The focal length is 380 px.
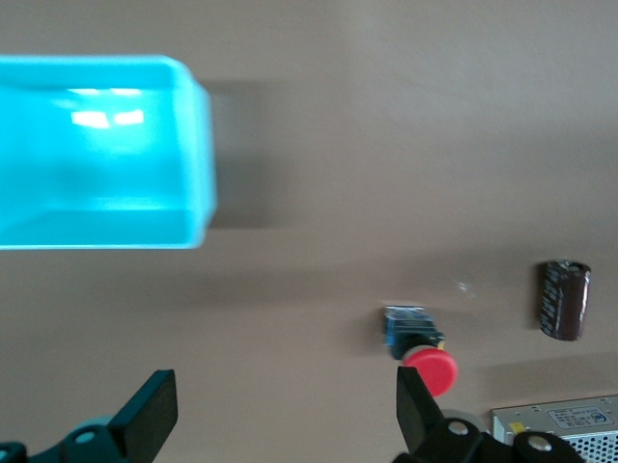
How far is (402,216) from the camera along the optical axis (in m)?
0.30

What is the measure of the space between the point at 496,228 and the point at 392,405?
0.614ft

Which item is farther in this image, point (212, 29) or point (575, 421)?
point (575, 421)

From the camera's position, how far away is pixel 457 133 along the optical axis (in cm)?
28.1

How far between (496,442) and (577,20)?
294mm

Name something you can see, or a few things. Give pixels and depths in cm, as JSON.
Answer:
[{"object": "red button", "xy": [427, 368], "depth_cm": 25.2}, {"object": "cyan box", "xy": [98, 155], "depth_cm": 27.9}]

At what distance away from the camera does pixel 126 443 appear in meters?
0.11

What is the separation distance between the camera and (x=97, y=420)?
0.34 meters

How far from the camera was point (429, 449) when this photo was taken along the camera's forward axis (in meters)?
0.09

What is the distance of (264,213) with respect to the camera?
295 mm

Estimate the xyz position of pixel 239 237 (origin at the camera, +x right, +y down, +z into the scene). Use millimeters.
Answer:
(-58, 2, 299)

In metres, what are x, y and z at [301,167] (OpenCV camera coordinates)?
(-0.008, -0.052, 0.285)

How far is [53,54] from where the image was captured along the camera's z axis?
0.26 meters

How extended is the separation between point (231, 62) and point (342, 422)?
1.065ft

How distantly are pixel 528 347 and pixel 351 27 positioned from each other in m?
0.31

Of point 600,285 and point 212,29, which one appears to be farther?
point 600,285

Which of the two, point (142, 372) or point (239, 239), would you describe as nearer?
point (239, 239)

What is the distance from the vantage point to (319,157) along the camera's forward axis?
0.28 metres
